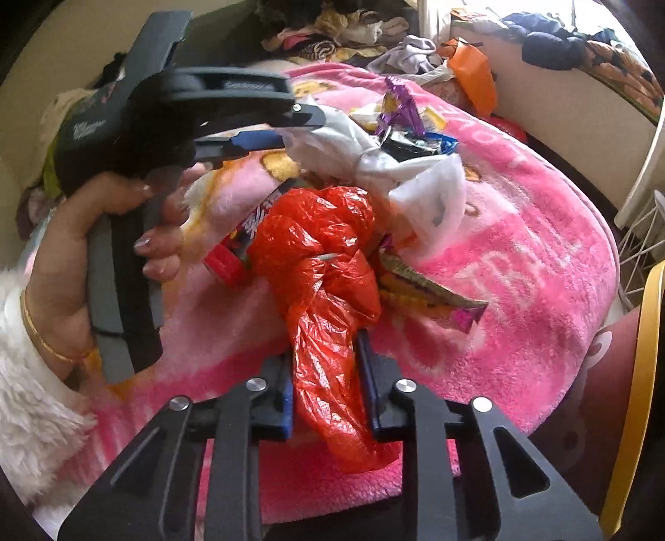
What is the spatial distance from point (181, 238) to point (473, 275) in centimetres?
17.8

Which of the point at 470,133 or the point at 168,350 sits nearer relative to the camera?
the point at 168,350

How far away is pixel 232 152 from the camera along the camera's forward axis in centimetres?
17.5

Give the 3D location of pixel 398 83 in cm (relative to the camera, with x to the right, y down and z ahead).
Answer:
(6.2, -17.6, 18.1)

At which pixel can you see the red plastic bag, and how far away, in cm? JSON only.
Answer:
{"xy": [328, 291], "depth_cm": 11.4}

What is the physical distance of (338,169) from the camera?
0.602 feet

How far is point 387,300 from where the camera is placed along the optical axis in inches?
5.87

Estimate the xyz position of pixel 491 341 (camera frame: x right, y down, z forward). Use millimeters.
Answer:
(97, 41, 128)

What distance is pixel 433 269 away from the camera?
159 millimetres

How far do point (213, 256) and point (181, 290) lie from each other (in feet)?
0.171

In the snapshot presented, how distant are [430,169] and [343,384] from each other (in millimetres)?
112

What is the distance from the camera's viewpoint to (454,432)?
0.207 feet

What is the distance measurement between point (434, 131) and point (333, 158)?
14.4 centimetres

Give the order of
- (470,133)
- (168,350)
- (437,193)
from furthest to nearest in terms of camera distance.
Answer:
(470,133) > (168,350) > (437,193)

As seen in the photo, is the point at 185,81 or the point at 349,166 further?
the point at 349,166

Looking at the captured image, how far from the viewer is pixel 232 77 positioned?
0.079m

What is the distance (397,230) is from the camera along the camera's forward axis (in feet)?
0.477

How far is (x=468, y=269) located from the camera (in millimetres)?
155
